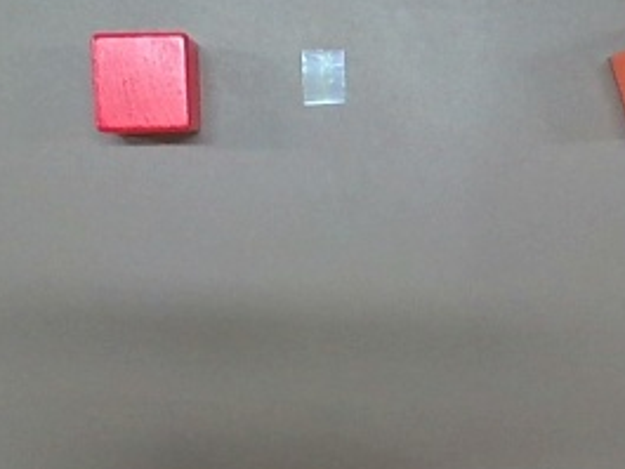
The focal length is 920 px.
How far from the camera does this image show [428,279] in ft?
1.78

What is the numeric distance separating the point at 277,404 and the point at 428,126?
18.7 cm

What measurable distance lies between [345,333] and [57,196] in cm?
18.6

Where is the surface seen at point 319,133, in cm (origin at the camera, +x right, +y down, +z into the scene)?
(0.4, -5.7, 53.3)

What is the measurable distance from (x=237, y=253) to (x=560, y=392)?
0.21 metres

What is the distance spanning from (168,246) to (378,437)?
171 millimetres

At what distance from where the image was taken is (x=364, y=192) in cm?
53.6

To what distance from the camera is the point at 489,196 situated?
537mm

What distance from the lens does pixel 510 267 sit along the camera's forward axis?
0.54 metres

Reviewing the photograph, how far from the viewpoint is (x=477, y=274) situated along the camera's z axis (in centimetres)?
54.1

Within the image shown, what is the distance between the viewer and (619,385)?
549 mm

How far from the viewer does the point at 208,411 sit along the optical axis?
0.55 m

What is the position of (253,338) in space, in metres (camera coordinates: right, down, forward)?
(-0.035, 0.062, 0.544)

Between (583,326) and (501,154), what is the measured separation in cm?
11.5

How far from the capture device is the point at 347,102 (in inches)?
20.91

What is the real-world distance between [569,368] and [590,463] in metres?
0.06

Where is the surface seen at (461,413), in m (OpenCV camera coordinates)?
(0.091, 0.109, 0.549)

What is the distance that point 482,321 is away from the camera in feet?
1.79
